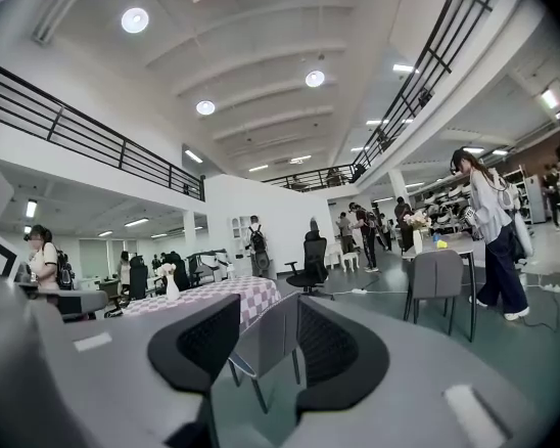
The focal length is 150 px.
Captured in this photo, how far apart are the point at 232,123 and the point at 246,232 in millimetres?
3416

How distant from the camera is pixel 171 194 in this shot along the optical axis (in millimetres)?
3007

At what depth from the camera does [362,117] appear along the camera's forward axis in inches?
130.49

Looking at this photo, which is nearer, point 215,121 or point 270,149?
point 215,121

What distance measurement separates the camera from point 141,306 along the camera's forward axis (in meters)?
0.86

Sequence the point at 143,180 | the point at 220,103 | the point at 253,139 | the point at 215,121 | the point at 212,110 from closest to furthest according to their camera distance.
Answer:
the point at 143,180 → the point at 212,110 → the point at 220,103 → the point at 215,121 → the point at 253,139

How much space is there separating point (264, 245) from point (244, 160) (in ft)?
13.20

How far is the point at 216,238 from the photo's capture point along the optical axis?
149.53 inches

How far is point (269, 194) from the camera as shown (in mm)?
3763

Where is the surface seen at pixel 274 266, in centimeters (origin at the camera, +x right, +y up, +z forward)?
(-12.7, -100.6, 355.8)

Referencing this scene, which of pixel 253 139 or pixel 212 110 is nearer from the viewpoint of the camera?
pixel 212 110

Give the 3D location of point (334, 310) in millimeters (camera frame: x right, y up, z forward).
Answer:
(27, -42, 68)

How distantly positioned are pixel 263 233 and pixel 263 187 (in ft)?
3.82

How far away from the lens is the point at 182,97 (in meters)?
2.94

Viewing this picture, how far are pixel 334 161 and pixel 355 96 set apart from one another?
2.37 meters

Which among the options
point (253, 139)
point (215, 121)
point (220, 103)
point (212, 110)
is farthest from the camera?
point (253, 139)

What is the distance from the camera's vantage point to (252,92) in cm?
319.0

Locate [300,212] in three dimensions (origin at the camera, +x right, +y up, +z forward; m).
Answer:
(0.505, 0.283, 3.671)

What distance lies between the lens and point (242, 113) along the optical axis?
3787 millimetres

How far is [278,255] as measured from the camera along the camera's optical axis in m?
3.59

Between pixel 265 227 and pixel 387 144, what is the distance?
3.33m

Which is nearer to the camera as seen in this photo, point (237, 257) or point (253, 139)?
point (237, 257)

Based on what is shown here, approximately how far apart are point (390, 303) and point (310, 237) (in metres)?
1.43
